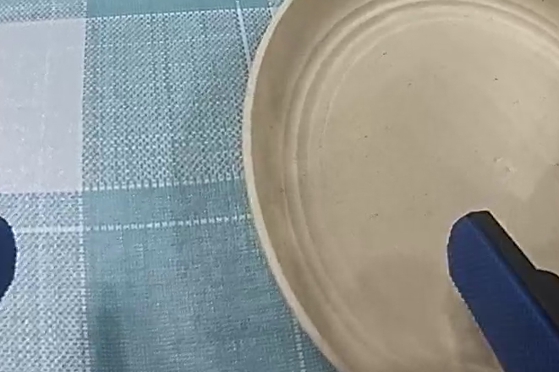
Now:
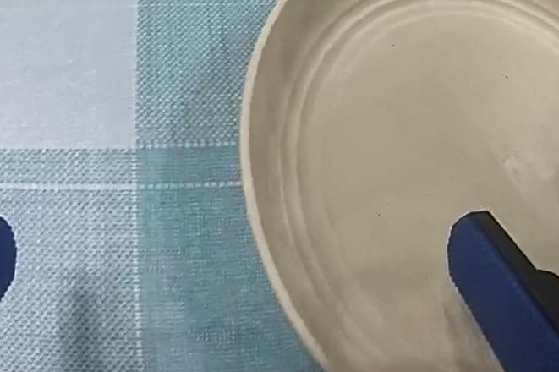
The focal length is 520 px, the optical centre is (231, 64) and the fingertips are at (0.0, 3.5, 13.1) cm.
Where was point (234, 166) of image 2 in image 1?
[184, 205]
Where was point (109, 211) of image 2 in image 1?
[58, 253]
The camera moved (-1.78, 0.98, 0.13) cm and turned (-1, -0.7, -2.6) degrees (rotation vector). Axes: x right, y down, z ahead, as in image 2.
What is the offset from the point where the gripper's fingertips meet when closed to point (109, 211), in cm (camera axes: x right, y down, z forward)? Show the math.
Same point in image 1: (58, 253)
Lens distortion: too large to triangulate
Depth by eye: about 14.7 cm
Right of the camera: about -3.6 cm
Down from the camera: about 4.4 cm
Offset = (right, down, depth) - fingertips = (-3.6, 4.4, 14.7) - (0.0, 3.5, 13.1) = (-3.6, 0.9, 1.6) cm
Is that point where the fingertips would close? maybe
